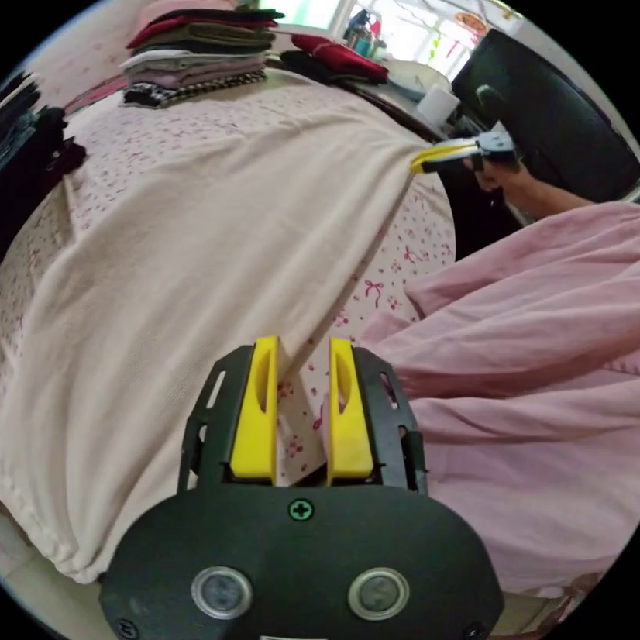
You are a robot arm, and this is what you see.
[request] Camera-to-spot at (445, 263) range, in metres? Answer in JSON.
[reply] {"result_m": 0.330}
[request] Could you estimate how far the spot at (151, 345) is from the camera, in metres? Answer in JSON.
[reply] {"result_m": 0.169}
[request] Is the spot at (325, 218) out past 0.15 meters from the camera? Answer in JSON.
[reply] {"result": true}
